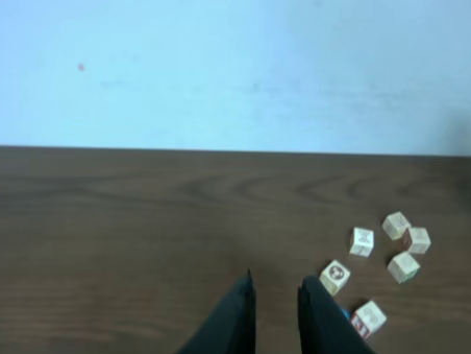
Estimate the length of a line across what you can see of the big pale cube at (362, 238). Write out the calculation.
Actual size ≈ 4.0 cm
Opposite edges: (361, 255), (363, 229)
Apparent size = √((363 − 361)² + (255 − 229)²) = 26 px
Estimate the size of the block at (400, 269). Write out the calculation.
Actual size ≈ 4.0 cm
Opposite edges: (392, 276), (413, 258)
Apparent size = √((413 − 392)² + (276 − 258)²) = 28 px
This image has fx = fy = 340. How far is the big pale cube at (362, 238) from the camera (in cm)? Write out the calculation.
Distance = focal length × actual size / apparent size = 340 × 4.0 / 26 = 52.3 cm
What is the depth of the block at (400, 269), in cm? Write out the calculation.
Distance = focal length × actual size / apparent size = 340 × 4.0 / 28 = 48.6 cm
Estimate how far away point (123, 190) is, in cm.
57.6
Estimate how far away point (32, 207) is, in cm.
53.3
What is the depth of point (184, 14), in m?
0.48
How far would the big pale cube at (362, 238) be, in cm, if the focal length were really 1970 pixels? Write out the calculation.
Distance = focal length × actual size / apparent size = 1970 × 4.0 / 26 = 303.1 cm
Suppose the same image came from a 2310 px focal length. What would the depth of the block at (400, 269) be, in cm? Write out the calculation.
Distance = focal length × actual size / apparent size = 2310 × 4.0 / 28 = 330.0 cm
